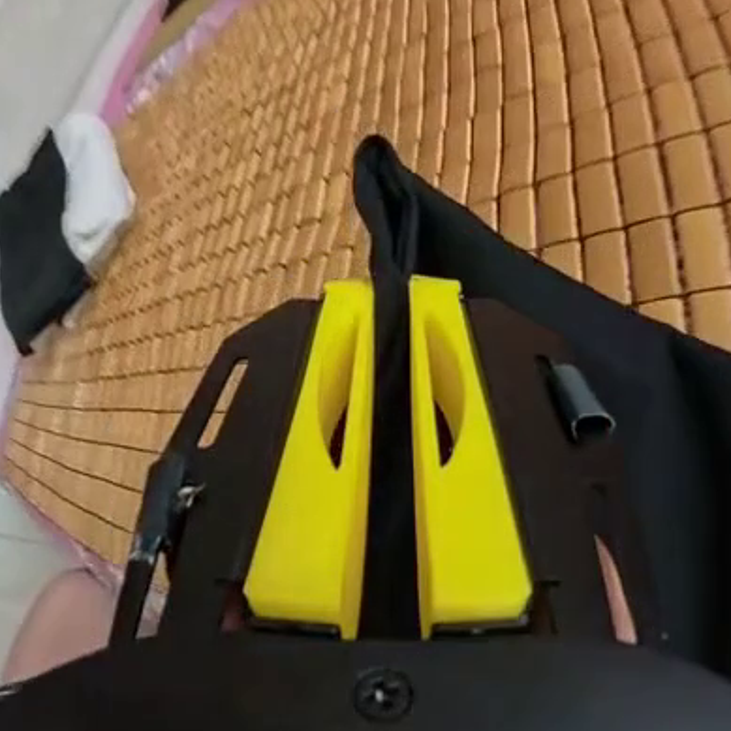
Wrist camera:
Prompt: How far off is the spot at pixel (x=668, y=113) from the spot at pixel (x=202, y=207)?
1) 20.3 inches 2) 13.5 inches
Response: 1)

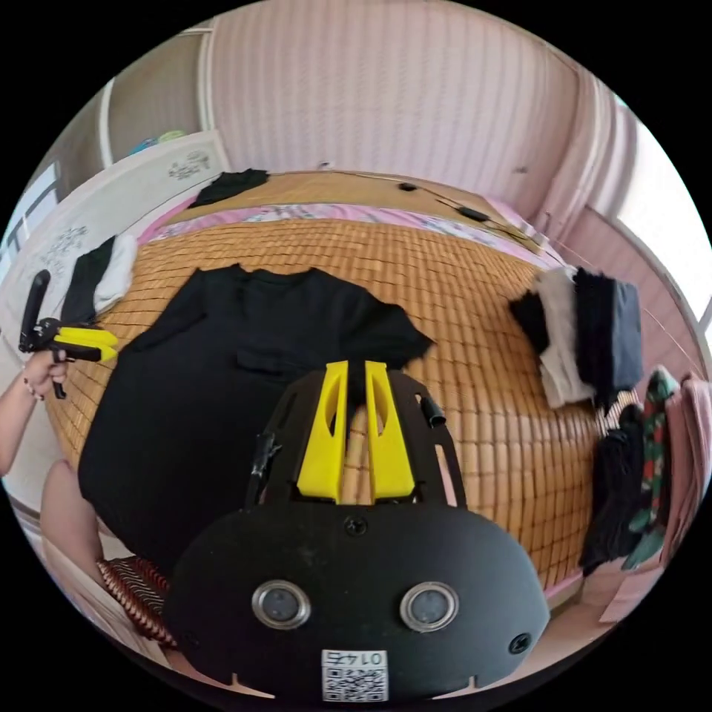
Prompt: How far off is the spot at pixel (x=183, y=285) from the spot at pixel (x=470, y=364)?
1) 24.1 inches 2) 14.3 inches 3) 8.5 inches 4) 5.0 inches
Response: 1)

